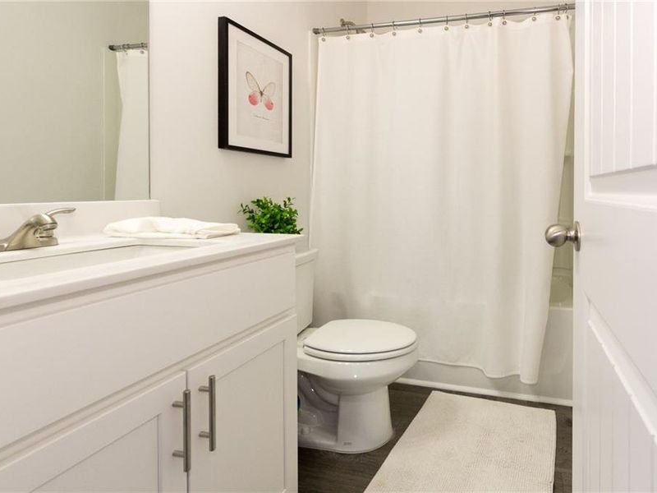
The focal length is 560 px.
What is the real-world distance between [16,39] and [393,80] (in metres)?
1.77

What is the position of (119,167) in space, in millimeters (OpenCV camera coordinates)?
(-608, -231, 1630)

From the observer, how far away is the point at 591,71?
0.90 m

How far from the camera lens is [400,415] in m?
2.46

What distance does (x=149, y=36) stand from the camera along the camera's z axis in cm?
171

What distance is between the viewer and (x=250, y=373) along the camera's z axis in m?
1.38

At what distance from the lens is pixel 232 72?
207cm

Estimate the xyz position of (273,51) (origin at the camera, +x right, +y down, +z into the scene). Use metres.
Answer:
(-0.24, -0.83, 2.39)

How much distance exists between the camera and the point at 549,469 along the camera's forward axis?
197 centimetres

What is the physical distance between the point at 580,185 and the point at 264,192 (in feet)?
5.10

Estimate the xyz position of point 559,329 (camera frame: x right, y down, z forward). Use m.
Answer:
(1.06, 0.38, 2.58)

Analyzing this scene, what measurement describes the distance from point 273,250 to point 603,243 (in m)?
0.89

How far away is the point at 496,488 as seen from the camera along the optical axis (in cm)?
184

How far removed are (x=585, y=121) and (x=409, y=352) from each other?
129cm

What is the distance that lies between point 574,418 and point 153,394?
0.81 meters

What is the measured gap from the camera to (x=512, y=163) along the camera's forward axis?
2.56 metres

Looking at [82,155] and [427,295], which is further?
[427,295]

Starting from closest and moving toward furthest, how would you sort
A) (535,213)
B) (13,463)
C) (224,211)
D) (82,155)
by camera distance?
(13,463), (82,155), (224,211), (535,213)

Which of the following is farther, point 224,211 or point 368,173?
point 368,173

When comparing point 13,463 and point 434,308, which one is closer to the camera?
point 13,463

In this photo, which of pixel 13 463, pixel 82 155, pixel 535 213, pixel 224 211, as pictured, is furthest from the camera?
pixel 535 213

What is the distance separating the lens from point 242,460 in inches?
53.3

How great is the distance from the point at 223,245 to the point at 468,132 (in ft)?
5.43
